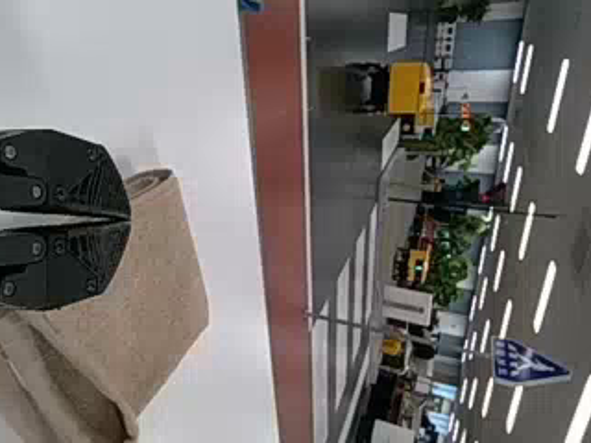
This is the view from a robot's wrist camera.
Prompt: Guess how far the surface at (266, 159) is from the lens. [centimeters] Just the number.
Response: 264

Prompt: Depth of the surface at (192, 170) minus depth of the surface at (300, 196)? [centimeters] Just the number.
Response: -287

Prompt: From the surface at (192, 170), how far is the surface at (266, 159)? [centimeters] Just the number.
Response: 223

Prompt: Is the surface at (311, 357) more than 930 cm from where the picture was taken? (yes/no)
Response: No

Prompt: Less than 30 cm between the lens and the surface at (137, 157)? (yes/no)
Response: No

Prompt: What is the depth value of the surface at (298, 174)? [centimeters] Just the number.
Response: 322

